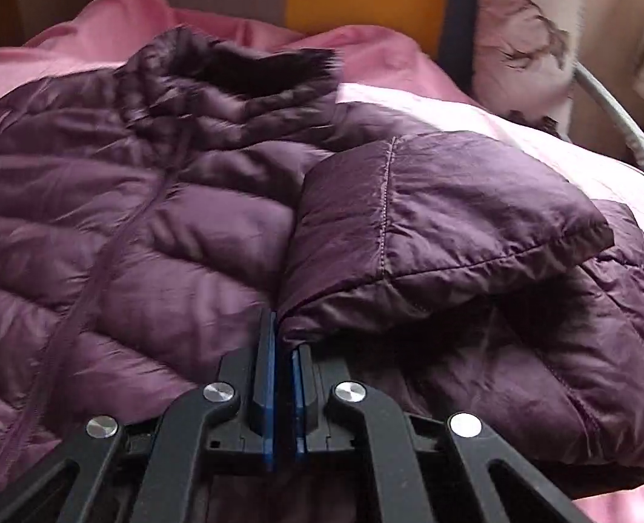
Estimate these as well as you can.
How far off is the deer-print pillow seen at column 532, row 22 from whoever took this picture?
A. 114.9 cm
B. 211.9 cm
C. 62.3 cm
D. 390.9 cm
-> C
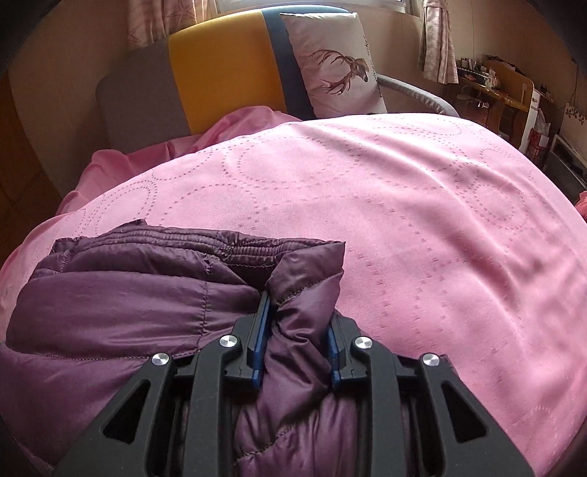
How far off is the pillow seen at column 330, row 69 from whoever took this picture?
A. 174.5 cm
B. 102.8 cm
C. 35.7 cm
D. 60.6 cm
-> D
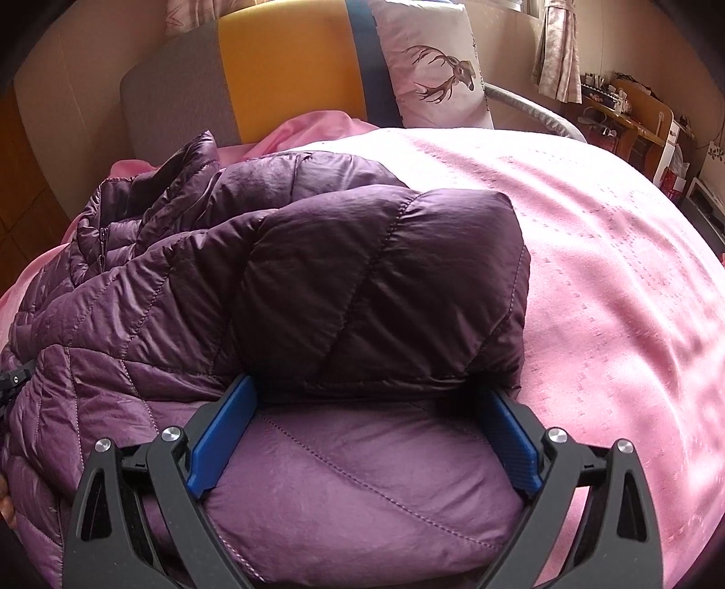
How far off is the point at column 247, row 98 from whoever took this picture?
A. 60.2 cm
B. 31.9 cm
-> A
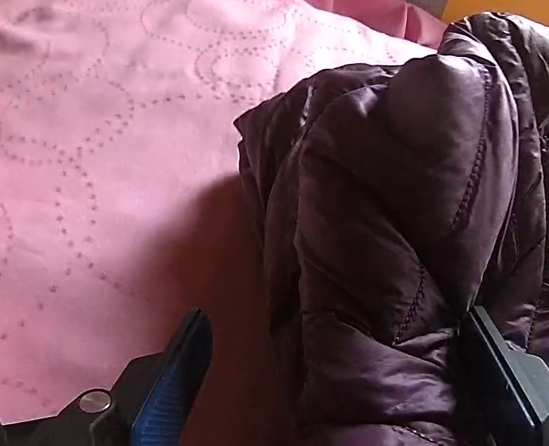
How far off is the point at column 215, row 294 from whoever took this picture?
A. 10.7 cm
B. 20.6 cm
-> B
